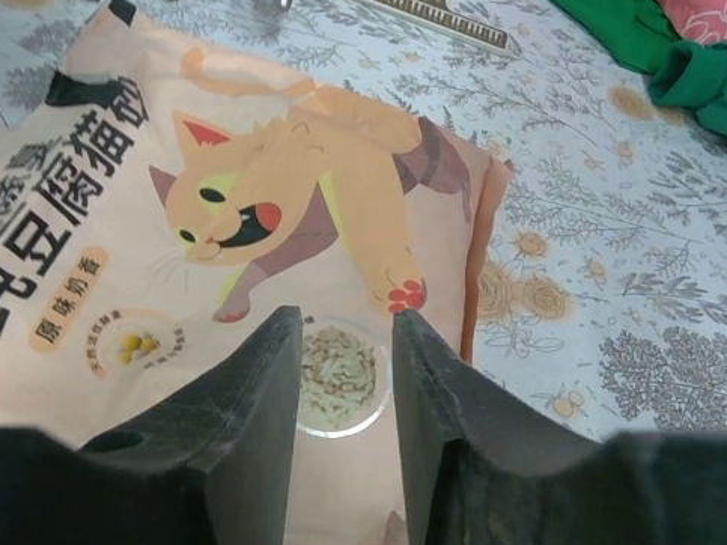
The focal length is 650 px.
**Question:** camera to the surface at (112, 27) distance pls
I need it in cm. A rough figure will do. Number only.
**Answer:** 35

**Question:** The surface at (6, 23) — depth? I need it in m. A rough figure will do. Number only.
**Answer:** 0.38

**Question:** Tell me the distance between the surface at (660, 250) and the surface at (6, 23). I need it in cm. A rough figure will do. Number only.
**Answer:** 44

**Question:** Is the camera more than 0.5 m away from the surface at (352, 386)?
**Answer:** no

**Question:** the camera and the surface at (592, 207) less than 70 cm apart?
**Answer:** yes

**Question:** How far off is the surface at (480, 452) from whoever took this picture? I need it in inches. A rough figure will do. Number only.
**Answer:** 3

